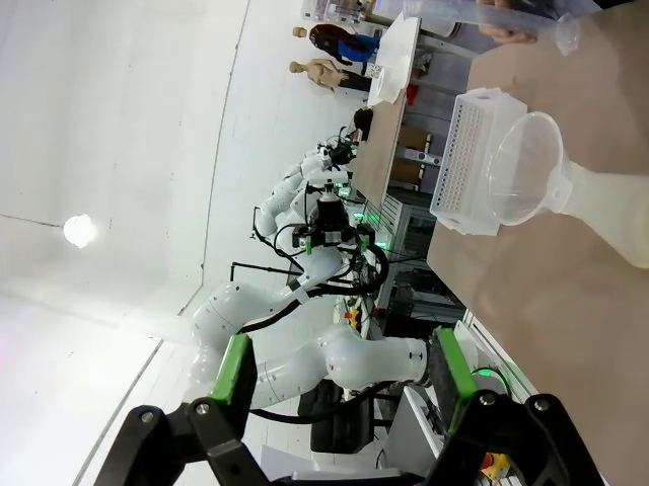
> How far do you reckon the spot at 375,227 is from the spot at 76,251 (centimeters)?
Straight line: 465.3 cm.
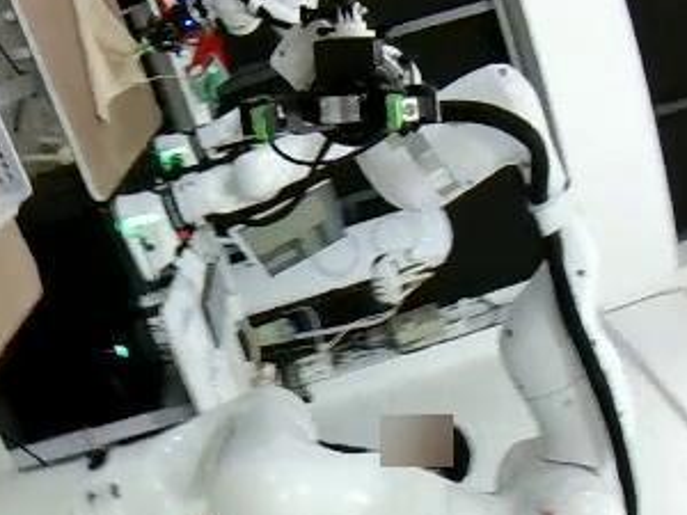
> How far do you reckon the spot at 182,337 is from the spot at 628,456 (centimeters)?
Straight line: 136.1 cm.
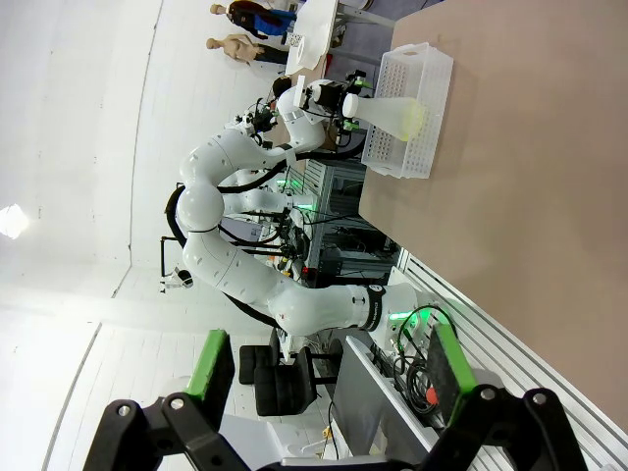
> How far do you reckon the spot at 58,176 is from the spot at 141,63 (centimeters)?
Straight line: 189.1 cm.
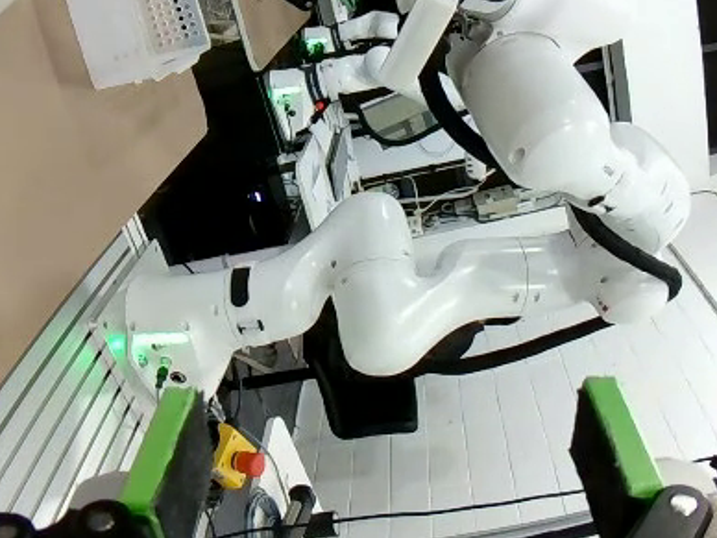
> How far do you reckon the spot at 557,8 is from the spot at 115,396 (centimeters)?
Straight line: 68.4 cm.
